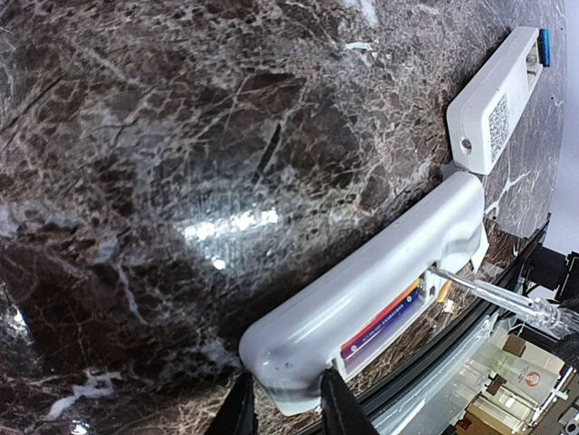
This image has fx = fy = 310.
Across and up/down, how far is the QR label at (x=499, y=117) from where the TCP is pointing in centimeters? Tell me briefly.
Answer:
Shift 10.1 cm right and 8.3 cm up.
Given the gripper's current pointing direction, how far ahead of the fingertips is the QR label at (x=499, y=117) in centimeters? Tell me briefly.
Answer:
About 6.5 cm.
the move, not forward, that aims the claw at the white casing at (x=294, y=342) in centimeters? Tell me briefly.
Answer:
0.1 cm right and 1.9 cm up in the gripper's frame.
